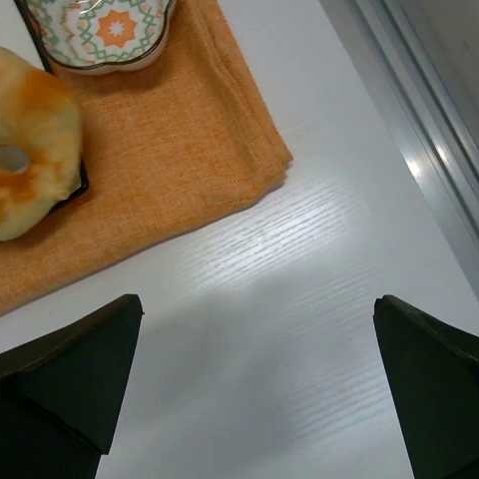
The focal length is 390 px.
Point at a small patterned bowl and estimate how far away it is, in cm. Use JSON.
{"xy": [95, 37], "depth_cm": 28.0}
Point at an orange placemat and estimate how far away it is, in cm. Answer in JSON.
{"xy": [184, 150], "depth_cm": 27.3}
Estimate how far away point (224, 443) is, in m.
0.27
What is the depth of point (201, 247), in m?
0.28
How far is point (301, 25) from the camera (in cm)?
29.7
